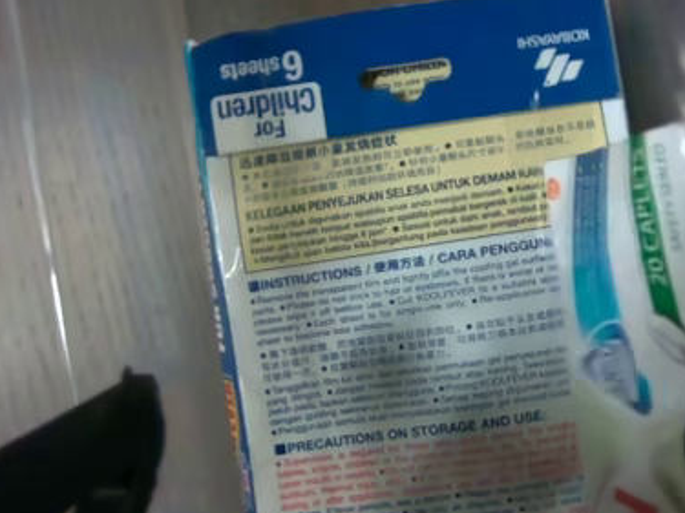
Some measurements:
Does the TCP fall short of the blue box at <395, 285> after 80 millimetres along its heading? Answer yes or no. No.
